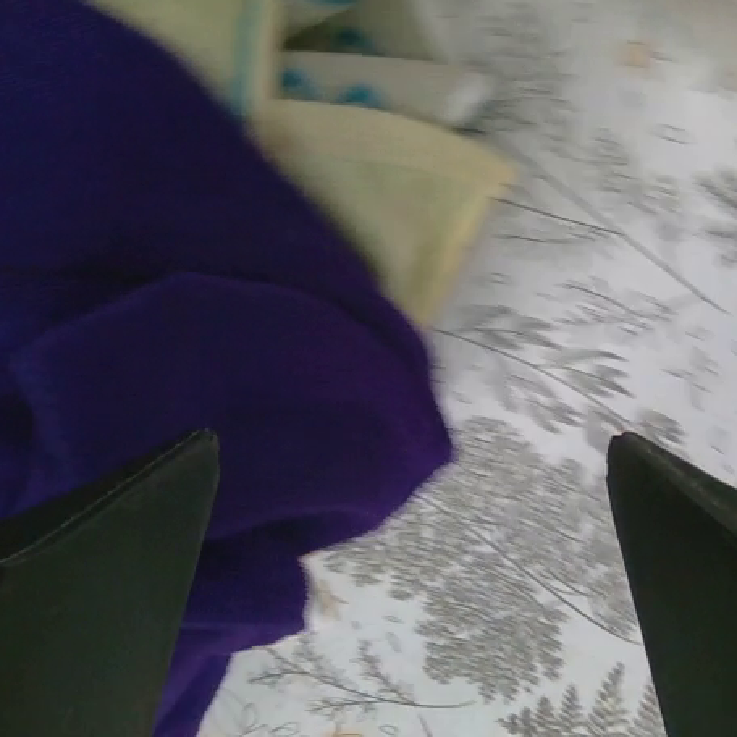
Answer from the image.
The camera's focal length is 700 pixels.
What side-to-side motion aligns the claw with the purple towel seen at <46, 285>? The left-right offset of the purple towel seen at <46, 285> with respect to the end effector is 8.7 cm to the left.
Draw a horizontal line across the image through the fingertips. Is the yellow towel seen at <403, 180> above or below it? The yellow towel seen at <403, 180> appears above the fingertips in the image.
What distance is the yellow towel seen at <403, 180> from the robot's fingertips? Distance from the claw tips to the yellow towel seen at <403, 180> is estimated at 9.1 cm.
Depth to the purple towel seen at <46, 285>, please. The range from the camera to the purple towel seen at <46, 285> is 16.4 cm.
